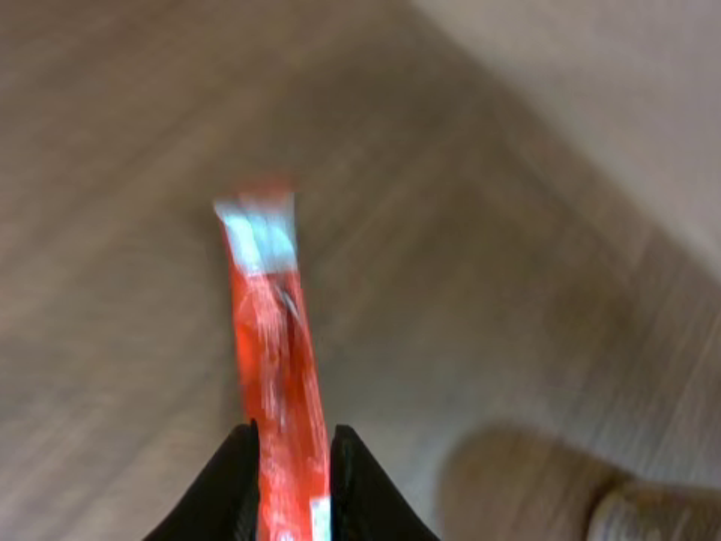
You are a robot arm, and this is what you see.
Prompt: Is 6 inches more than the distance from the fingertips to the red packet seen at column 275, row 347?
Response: yes

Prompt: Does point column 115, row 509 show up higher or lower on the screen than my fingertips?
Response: lower

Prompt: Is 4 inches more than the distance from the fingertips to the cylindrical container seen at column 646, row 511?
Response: no

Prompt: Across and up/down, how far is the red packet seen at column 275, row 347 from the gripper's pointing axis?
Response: left: 0.3 inches, then down: 1.0 inches

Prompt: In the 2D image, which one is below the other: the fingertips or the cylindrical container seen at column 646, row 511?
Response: the cylindrical container seen at column 646, row 511

